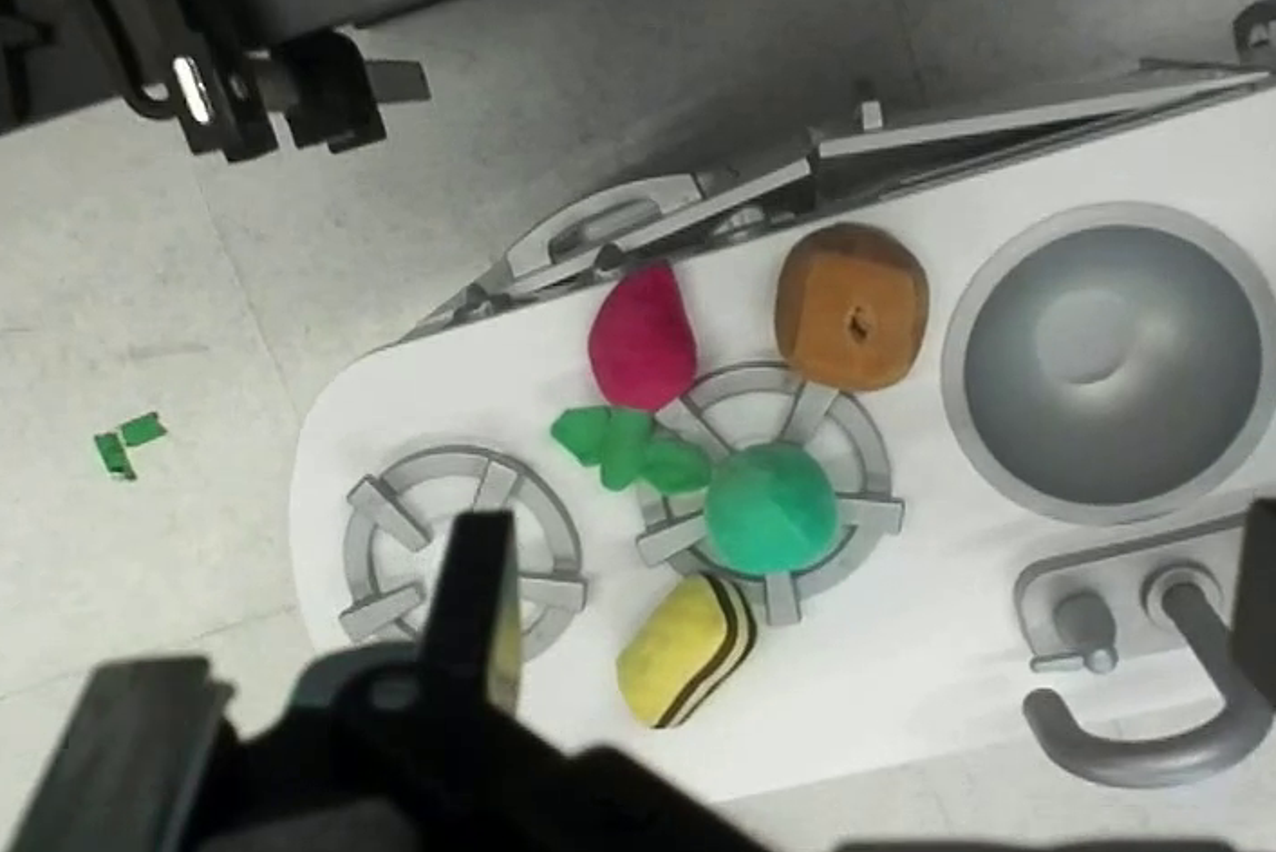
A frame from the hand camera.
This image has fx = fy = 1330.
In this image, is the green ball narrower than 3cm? no
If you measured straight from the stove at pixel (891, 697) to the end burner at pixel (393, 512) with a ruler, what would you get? 28.8cm
